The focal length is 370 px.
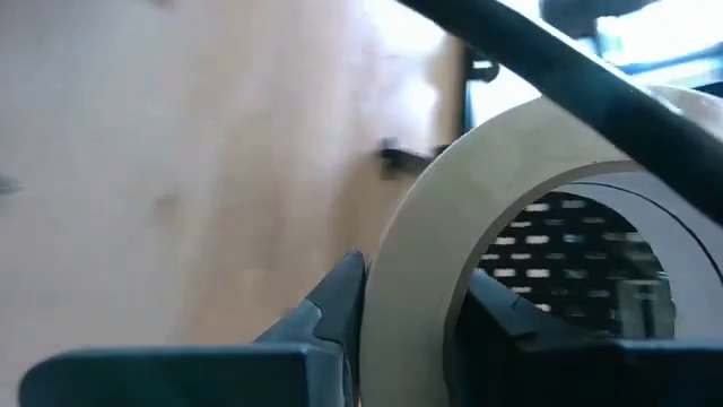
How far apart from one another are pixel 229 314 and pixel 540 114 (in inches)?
7.02

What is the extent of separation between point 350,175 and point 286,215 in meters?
0.070

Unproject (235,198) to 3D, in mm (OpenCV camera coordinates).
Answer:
(-73, -4, 201)

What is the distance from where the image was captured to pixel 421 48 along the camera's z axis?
15.20 inches

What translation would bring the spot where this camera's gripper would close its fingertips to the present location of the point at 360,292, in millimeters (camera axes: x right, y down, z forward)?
(-12, 0, -30)

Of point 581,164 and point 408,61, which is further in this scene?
point 408,61

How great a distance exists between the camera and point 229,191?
19.8 cm

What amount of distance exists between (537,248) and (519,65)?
10.03 inches

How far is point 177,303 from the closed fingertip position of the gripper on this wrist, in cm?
12.2

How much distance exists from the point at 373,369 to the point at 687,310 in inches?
3.98

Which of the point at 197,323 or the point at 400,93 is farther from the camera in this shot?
the point at 400,93

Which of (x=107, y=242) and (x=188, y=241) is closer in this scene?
(x=107, y=242)

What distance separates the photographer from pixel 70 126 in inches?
5.70

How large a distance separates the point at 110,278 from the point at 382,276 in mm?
137

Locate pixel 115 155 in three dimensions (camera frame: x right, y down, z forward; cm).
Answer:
(-10.9, -2.1, 15.7)

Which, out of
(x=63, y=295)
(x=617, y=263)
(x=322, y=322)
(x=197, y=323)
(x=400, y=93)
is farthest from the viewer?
(x=400, y=93)

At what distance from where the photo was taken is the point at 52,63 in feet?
0.467

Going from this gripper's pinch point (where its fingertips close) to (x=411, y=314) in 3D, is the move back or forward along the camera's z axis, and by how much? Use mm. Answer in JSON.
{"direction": "back", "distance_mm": 38}

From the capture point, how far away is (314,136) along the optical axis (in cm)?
25.2

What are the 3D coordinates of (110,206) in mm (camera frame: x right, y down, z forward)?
(-109, 1, 154)

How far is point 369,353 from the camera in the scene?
0.236ft

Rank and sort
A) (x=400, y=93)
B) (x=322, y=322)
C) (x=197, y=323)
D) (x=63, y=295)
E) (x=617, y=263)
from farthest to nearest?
1. (x=400, y=93)
2. (x=617, y=263)
3. (x=197, y=323)
4. (x=63, y=295)
5. (x=322, y=322)

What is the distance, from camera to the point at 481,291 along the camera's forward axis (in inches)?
3.03

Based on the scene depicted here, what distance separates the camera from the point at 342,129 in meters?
0.275

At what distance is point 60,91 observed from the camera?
14.3cm

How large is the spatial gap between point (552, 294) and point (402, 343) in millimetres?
228

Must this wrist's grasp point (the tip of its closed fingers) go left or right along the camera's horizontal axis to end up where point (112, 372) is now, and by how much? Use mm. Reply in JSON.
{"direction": "left", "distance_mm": 35}
